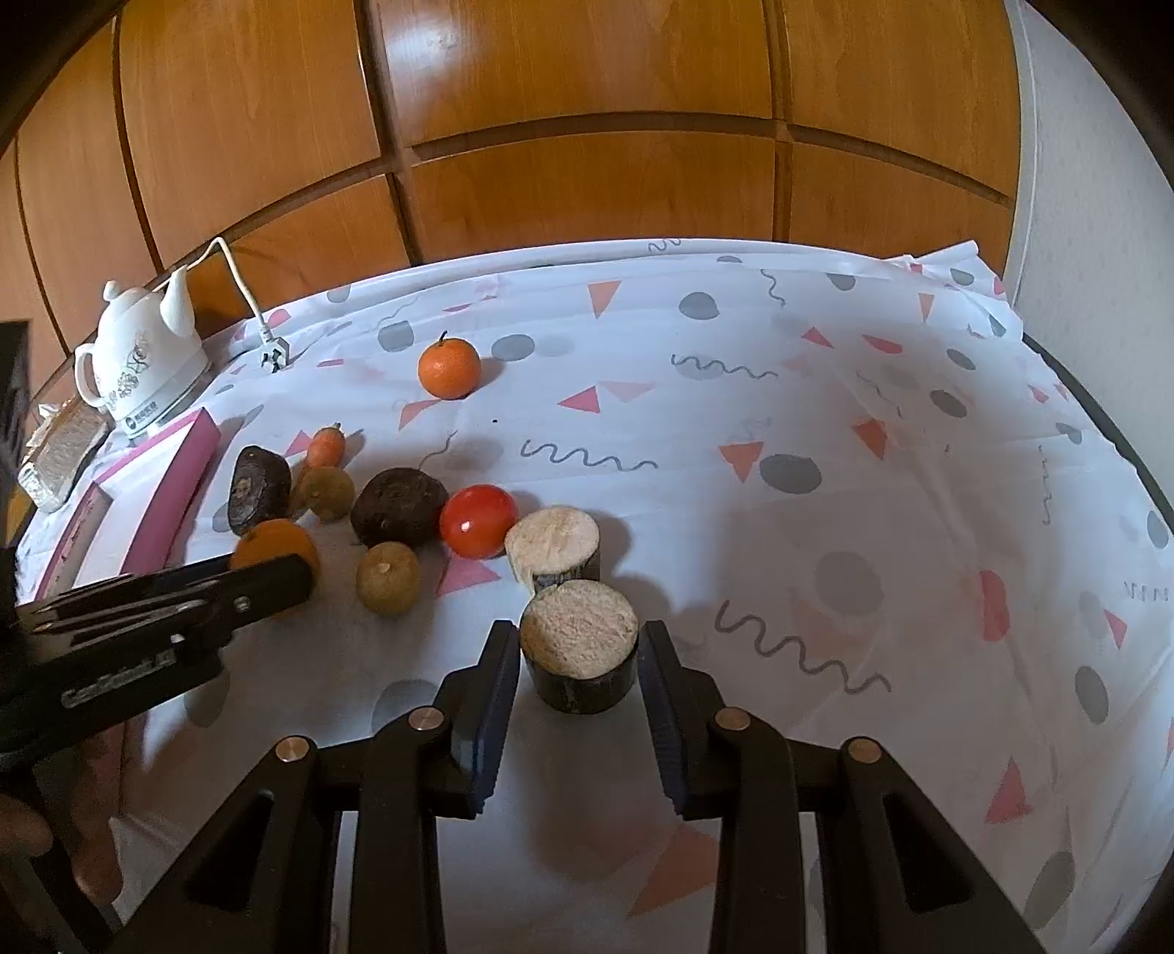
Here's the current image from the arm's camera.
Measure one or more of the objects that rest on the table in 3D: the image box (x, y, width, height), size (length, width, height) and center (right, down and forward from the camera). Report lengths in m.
small brown potato: [356, 542, 65, 74]; [0.025, 0.021, 0.021]; [-0.073, 0.040, 0.155] m

